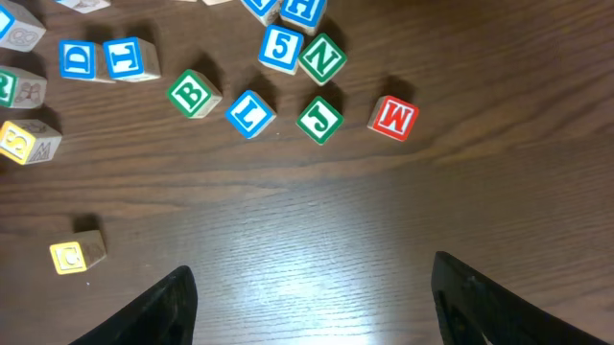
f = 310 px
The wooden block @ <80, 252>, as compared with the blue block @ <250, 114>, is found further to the left in the image.
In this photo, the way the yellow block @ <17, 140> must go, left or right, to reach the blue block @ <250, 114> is right.
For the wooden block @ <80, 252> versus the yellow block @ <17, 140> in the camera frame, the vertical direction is down.
